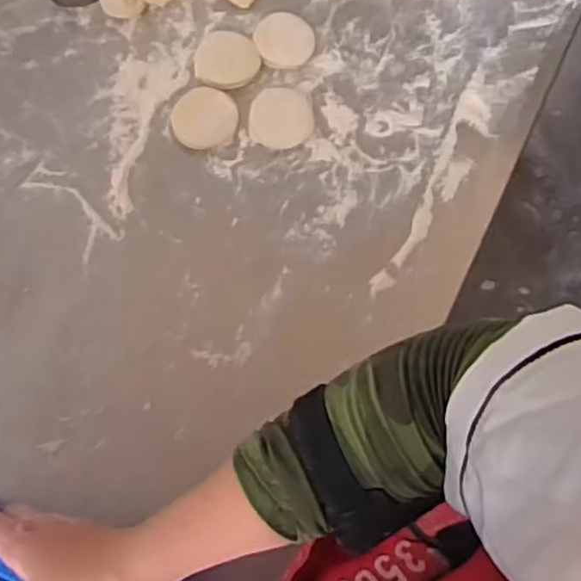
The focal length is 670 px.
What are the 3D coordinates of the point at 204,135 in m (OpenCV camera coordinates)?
(-0.101, -0.180, 0.768)

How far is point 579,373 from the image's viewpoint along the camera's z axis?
270 mm

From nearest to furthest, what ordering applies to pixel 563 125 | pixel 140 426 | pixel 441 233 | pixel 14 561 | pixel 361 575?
pixel 14 561
pixel 361 575
pixel 140 426
pixel 441 233
pixel 563 125

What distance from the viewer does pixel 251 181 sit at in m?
0.75

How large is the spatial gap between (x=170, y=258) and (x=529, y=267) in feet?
3.63

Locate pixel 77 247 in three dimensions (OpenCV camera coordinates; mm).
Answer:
(-232, -47, 711)

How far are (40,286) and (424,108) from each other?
0.48m

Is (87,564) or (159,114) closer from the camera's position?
(87,564)

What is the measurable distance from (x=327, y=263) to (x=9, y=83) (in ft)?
1.48

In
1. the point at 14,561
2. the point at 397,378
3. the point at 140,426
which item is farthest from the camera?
the point at 140,426

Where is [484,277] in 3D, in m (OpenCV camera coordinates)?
(0.435, -0.030, 1.551)

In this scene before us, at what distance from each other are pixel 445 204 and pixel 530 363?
48.9cm

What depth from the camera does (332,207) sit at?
742mm

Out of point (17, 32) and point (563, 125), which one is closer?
point (17, 32)

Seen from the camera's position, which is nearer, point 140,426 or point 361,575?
point 361,575

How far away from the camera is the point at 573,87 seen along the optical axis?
1775 mm

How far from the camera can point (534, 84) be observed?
2.676ft

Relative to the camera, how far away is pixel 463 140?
0.78 metres

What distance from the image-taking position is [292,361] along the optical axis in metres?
0.68

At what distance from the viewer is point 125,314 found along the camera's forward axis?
0.68m

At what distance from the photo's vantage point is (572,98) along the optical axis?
1781 mm

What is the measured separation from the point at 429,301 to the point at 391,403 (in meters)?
0.38

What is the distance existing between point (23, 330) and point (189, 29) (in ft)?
1.41
